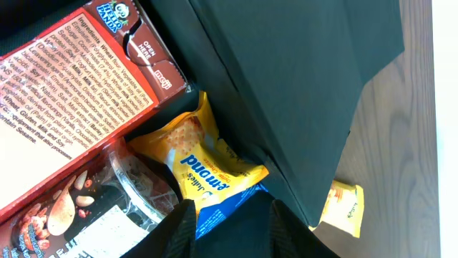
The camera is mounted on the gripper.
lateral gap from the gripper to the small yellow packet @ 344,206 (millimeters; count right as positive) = 138
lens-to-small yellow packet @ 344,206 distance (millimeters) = 281
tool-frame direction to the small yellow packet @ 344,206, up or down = down
